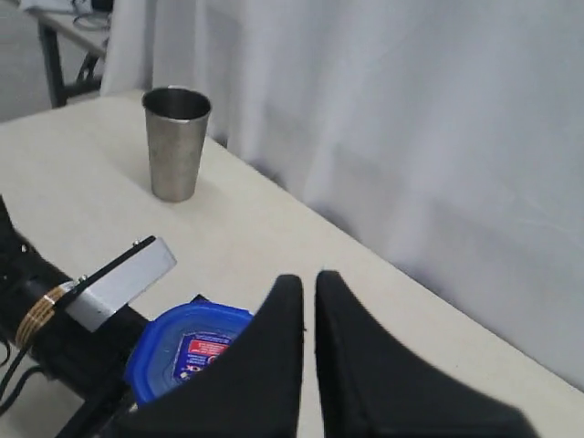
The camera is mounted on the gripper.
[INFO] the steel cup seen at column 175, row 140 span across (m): 0.08
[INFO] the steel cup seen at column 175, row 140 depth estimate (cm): 63
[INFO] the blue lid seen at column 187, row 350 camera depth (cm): 30
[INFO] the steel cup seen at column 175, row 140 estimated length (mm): 173
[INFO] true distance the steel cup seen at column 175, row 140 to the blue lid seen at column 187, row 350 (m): 0.39
